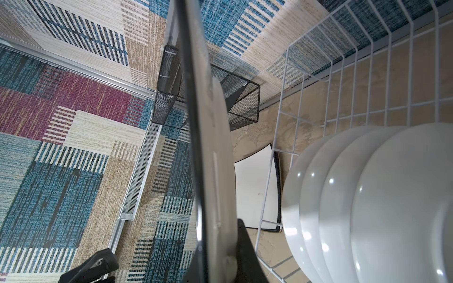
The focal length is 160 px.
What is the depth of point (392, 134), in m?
0.15
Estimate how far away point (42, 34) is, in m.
0.51
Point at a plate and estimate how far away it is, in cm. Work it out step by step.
Location: (338, 190)
Opposite edges: (329, 271), (373, 130)
Apparent size = √((373 − 329)² + (271 − 130)²) = 148 px
Physical size ≈ 14.0 cm
Depth = focal length × physical size / apparent size = 160 × 14.0 / 148 = 15.1 cm
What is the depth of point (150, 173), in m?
0.72
